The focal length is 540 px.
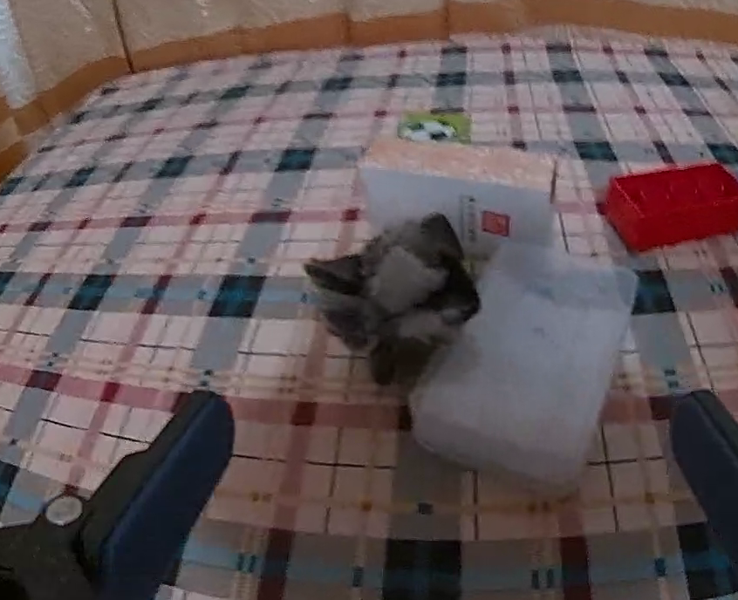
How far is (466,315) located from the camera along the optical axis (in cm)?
14.5

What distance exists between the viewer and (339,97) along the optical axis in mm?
351

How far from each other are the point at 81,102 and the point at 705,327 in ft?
1.776

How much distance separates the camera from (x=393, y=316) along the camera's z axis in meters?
0.151

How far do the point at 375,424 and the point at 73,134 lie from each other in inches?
14.96

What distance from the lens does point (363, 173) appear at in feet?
0.684

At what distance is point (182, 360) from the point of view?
0.201 m

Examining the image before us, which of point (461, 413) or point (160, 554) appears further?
point (461, 413)

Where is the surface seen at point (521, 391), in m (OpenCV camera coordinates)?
(0.043, 0.027, 0.148)

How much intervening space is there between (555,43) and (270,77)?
9.25 inches

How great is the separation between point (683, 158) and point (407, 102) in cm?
17.8

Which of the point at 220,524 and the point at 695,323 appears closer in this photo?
the point at 220,524

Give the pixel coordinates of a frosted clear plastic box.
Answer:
[529,368]

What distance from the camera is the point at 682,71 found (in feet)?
1.094

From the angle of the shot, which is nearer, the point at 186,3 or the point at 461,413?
the point at 461,413

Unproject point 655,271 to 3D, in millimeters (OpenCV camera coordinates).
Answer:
(117, -10, 196)

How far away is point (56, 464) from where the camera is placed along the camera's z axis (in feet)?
0.562

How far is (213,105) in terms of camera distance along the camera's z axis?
1.231 ft
